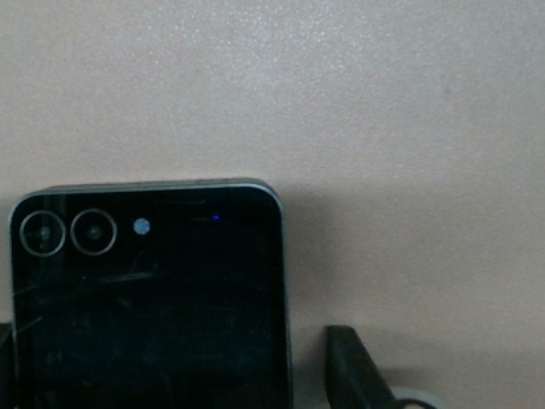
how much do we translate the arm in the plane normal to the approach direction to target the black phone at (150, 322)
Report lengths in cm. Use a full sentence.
The gripper is lined up with the black phone at (150, 322) once it moves 0.4 cm left and 2.1 cm up.
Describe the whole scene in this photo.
A black phone with two round camera lenses and a small pale flash lies on a plain beige-grey surface. Dark finger-like parts show at the left edge and near the bottom, to the right of the phone. A bit of something pale and curved is visible at the bottom edge.
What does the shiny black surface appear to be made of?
Glass or glossy plastic
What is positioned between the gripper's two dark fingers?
A black phone
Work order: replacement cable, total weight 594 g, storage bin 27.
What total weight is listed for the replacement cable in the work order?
The listed total weight is 594 g.
